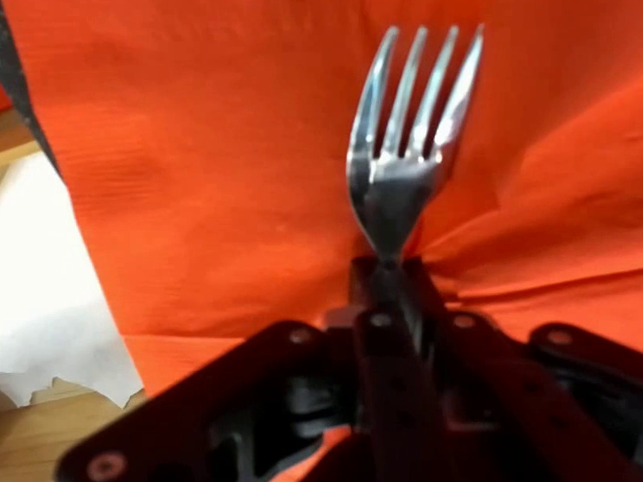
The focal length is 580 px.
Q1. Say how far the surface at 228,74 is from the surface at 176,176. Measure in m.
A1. Around 0.032 meters.

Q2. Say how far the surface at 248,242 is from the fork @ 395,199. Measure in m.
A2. Around 0.044 meters.

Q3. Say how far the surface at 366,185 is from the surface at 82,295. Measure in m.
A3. Around 0.276 meters.

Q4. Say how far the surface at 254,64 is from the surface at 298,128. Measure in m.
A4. Around 0.020 meters.

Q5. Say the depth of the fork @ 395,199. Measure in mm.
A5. About 161 millimeters from the camera.

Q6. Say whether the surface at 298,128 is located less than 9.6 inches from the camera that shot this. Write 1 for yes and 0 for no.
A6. 1

